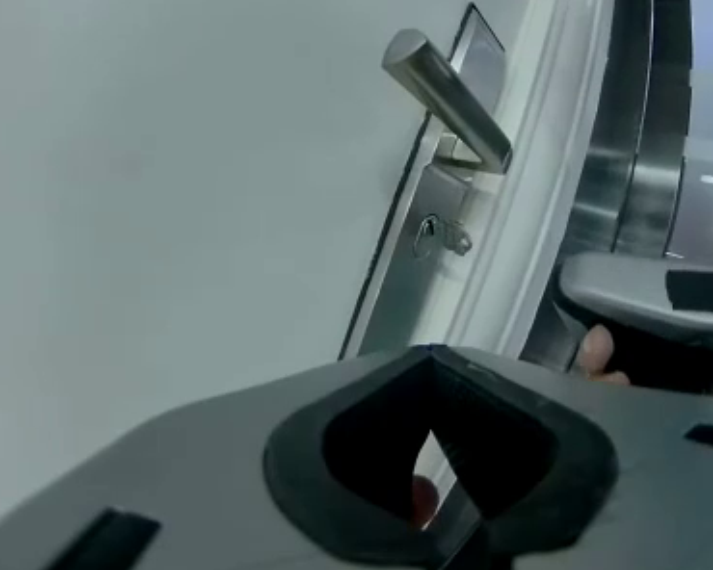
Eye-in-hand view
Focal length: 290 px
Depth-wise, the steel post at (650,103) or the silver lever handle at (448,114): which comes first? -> the silver lever handle
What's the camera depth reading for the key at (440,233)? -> about 0.236m
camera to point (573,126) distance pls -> about 0.245m
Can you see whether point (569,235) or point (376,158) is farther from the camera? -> point (569,235)
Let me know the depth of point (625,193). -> about 0.365m
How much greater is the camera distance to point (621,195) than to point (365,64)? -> about 0.220m
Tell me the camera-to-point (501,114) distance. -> about 0.223m
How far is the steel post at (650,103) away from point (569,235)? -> about 0.393m
